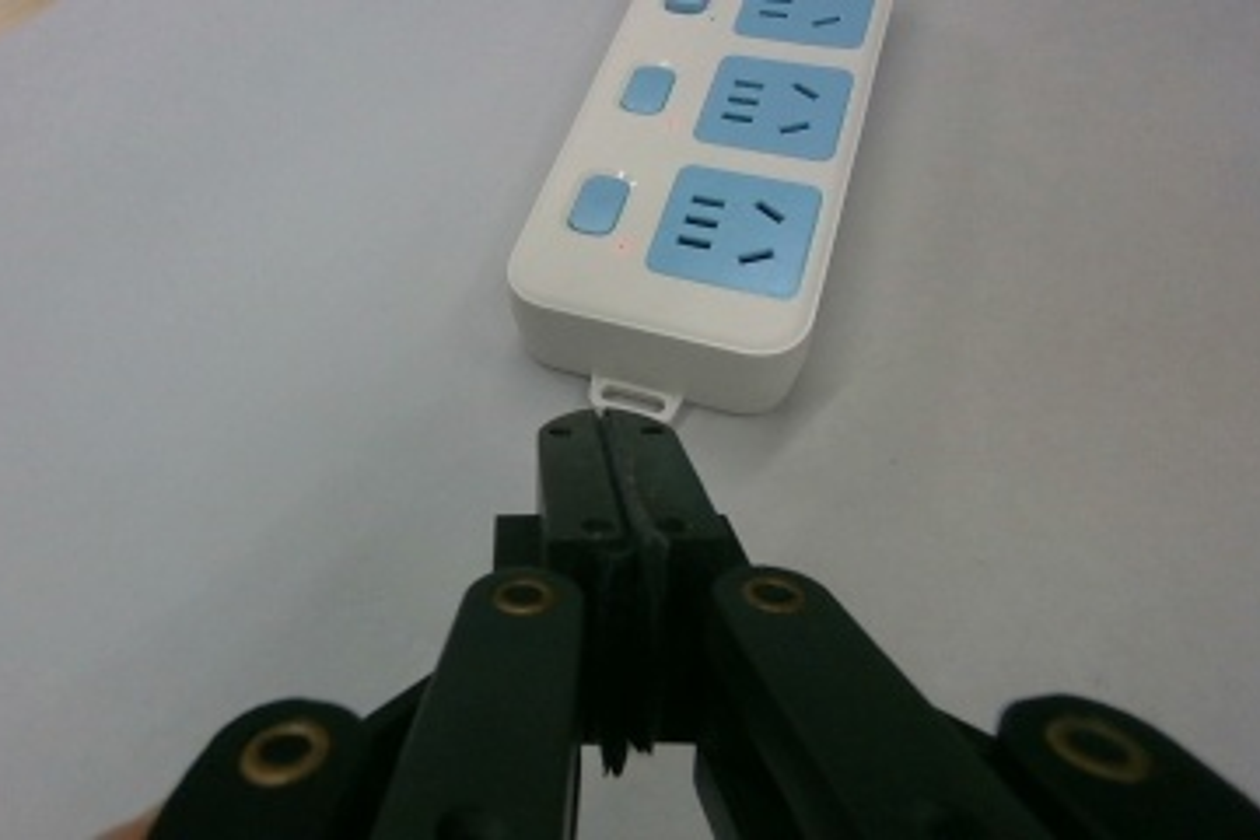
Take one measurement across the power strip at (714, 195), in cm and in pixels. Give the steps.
Physical span ≈ 6.9 cm
Edge pixels: (559, 158), (835, 224)
Span in the image = sqrt((835 - 559)^2 + (224 - 158)^2) = 284 px
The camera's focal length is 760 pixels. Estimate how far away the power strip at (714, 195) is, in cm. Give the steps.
Distance = focal length * physical span / span in the image = 760 * 6.9 / 284 = 18.5 cm
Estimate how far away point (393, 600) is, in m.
0.175
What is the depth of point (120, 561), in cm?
18.8
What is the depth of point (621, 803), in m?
0.149
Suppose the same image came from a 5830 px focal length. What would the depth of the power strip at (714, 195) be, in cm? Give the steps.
Distance = focal length * physical span / span in the image = 5830 * 6.9 / 284 = 141.6 cm
